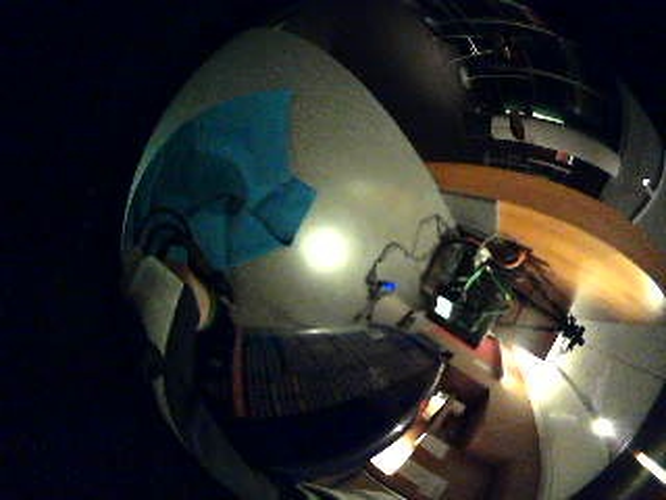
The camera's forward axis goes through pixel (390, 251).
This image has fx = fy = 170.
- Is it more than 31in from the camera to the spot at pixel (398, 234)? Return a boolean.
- False
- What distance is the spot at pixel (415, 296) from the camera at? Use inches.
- 24.8in
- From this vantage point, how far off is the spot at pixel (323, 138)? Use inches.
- 9.6in
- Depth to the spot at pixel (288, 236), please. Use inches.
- 10.1in
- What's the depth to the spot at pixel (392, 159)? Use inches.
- 14.3in
